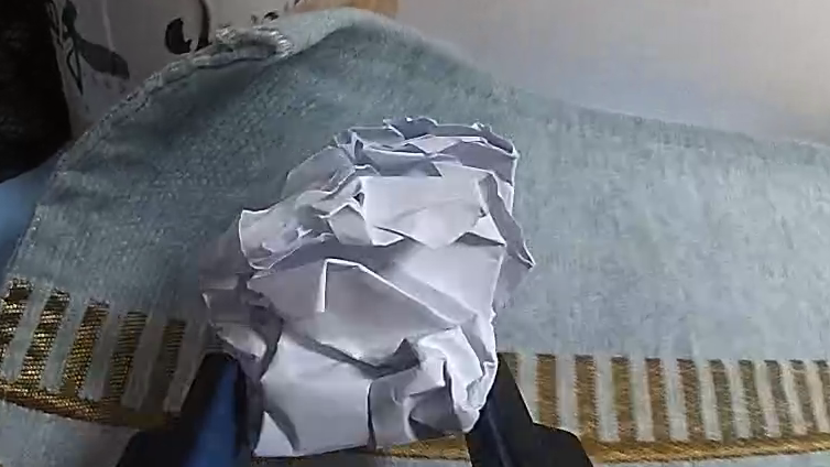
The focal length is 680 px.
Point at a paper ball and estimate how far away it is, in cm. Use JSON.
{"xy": [374, 290], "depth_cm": 9.8}
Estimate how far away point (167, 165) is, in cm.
14.6
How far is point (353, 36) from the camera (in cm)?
14.0
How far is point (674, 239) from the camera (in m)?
0.20
